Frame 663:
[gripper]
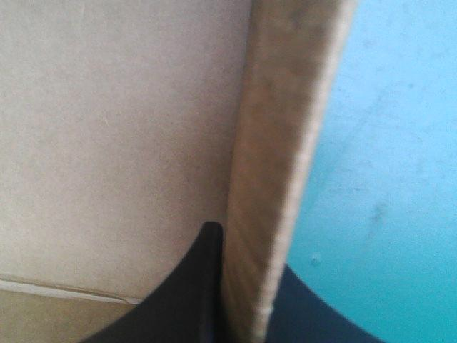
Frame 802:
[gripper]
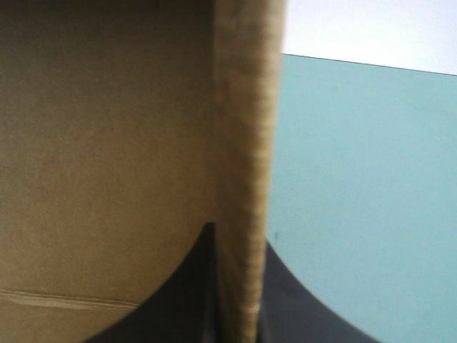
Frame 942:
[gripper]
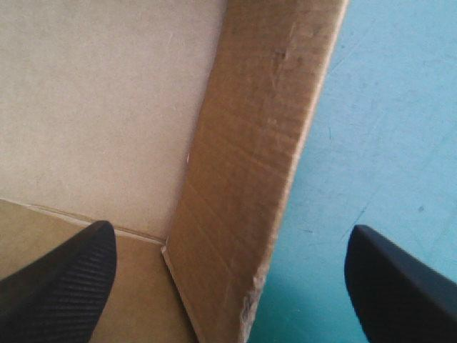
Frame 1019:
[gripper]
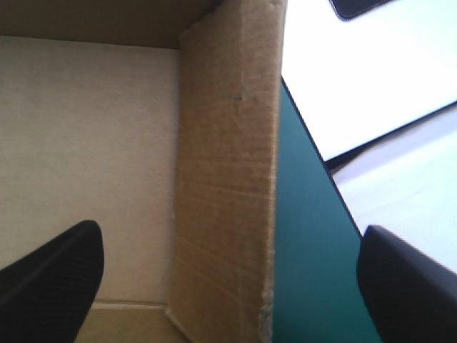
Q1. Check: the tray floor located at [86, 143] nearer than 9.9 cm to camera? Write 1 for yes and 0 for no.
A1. 0

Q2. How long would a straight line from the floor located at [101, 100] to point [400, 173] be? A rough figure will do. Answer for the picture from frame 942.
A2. around 20 cm

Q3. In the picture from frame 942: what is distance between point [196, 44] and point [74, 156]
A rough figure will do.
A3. around 11 cm

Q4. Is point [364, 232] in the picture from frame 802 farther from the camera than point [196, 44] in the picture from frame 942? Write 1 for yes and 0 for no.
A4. 1

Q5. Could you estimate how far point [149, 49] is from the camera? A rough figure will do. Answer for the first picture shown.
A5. around 15 cm

